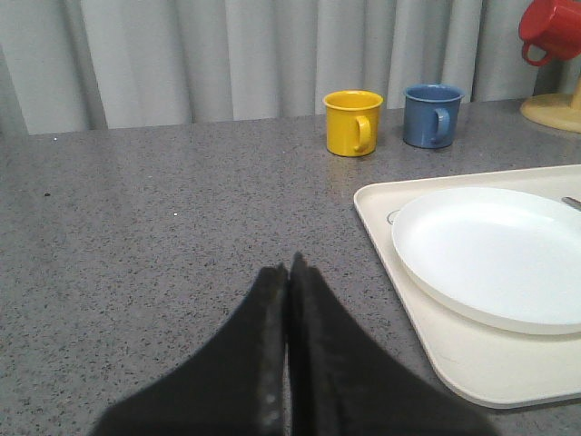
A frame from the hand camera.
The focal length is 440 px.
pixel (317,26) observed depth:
69.7 cm
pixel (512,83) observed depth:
77.4 cm
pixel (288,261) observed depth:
40.0 cm
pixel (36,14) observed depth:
63.3 cm
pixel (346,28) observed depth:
70.3 cm
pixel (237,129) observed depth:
70.7 cm
